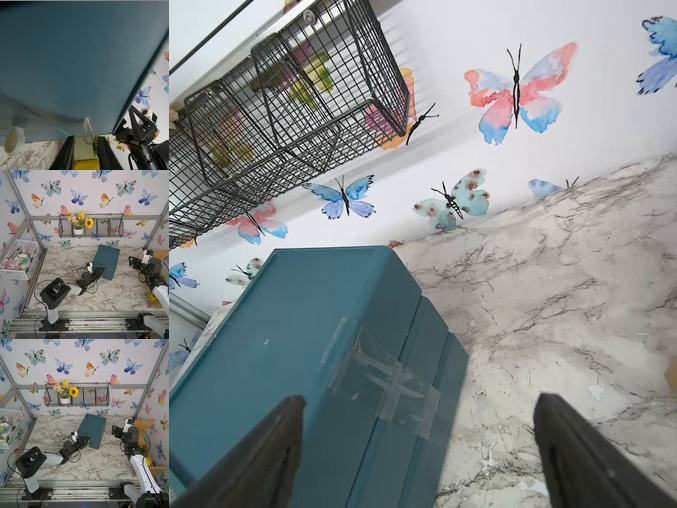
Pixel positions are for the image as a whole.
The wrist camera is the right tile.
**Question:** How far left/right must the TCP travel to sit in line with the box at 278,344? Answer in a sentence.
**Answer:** Laterally, the box at 278,344 lies away from the gripper tips by 11.5 centimeters left.

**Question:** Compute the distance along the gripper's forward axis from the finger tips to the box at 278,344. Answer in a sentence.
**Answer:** The forward offset of the box at 278,344 from the gripper's fingertips along the gripper's axis is 11.7 centimeters.

